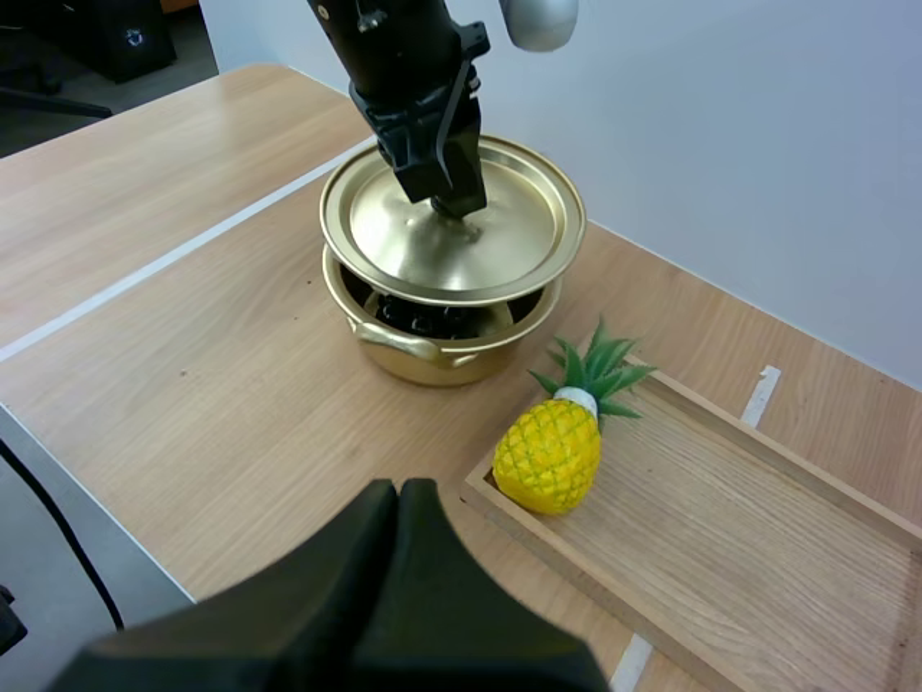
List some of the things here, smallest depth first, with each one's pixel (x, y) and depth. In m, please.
- yellow toy pineapple: [546, 463]; 0.305 m
- wooden tray: [738, 557]; 0.340 m
- gold metal pot: [430, 362]; 0.363 m

